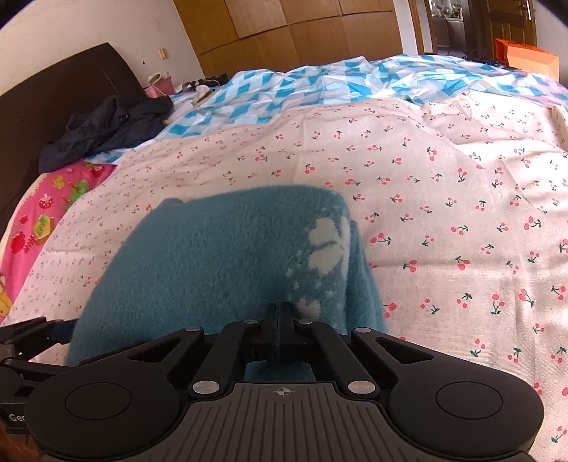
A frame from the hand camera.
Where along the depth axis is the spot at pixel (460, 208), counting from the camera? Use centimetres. 21.9 centimetres
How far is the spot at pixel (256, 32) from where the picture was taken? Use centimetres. 157.8 centimetres
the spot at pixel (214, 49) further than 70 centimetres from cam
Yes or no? yes
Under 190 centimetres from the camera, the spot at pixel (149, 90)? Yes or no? yes
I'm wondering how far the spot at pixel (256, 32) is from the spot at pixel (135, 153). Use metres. 1.710 metres
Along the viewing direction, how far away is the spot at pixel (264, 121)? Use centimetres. 53.0 centimetres
